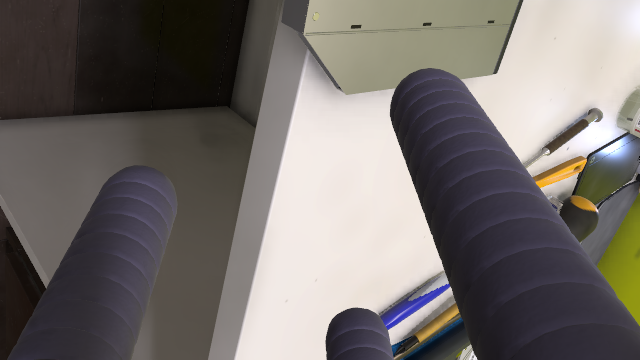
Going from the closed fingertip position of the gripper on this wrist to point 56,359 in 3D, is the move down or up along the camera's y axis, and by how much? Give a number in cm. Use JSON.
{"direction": "down", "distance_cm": 1.8}

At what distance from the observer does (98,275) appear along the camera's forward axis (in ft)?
0.313

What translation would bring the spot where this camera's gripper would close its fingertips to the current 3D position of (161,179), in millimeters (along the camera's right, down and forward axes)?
(-32, -7, -16)

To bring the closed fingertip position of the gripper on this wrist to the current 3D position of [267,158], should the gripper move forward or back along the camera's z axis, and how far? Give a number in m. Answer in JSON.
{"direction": "forward", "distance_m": 0.104}

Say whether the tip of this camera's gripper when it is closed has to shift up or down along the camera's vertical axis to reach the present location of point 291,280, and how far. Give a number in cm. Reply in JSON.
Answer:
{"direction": "down", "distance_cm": 4.3}

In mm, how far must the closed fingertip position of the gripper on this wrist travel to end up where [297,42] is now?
99

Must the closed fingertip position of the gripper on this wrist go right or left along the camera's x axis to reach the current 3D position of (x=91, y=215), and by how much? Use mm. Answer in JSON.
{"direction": "left", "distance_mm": 41}

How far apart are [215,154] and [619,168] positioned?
636mm

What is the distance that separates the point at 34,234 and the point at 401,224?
1.725 feet

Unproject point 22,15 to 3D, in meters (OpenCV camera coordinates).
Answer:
(-0.438, -0.242, 0.848)

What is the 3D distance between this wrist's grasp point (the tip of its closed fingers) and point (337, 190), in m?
0.132

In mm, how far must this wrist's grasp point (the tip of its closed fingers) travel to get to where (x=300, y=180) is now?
111

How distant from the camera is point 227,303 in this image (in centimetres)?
28.6

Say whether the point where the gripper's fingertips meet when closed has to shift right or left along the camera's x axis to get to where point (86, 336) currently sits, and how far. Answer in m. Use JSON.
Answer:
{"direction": "left", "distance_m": 0.031}

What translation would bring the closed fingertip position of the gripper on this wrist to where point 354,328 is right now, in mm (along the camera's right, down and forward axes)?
(12, 31, 4)

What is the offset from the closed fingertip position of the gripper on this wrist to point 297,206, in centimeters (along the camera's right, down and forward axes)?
(-0.7, 0.5, 11.8)

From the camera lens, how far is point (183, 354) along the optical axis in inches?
22.76

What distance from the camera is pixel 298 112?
0.229 meters

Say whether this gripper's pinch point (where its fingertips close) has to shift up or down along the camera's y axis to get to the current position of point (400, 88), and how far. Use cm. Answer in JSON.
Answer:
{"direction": "up", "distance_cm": 2.5}

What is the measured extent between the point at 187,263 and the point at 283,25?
52.8cm
